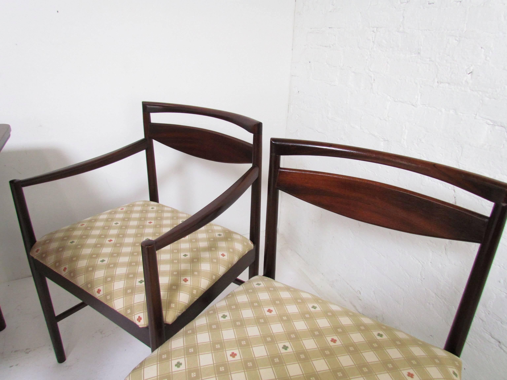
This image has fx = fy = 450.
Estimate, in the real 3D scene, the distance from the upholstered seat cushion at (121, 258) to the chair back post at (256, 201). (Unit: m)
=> 0.38 m
